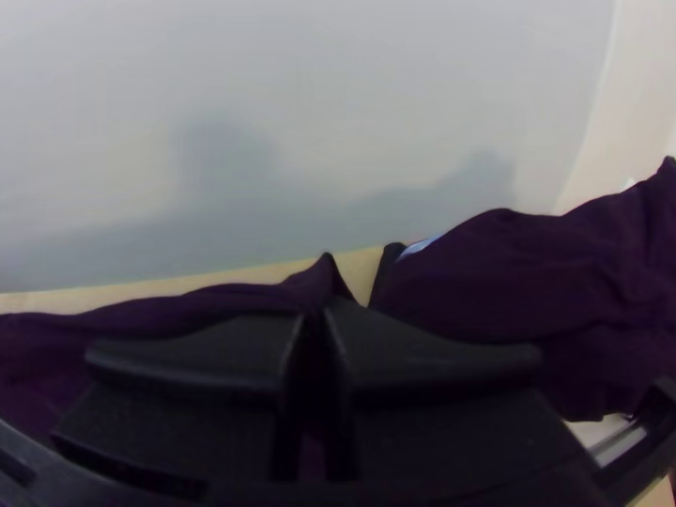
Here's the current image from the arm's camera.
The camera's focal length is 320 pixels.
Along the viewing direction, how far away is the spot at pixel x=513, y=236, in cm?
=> 16.5 cm.
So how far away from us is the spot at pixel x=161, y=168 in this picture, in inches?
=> 10.1 in.
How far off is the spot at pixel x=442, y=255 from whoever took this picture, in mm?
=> 163 mm.
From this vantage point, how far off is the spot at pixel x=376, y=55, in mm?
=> 252 mm.
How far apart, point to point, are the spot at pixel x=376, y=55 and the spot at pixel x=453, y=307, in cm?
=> 23.3 cm.
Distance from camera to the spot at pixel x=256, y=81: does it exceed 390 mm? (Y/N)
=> N.
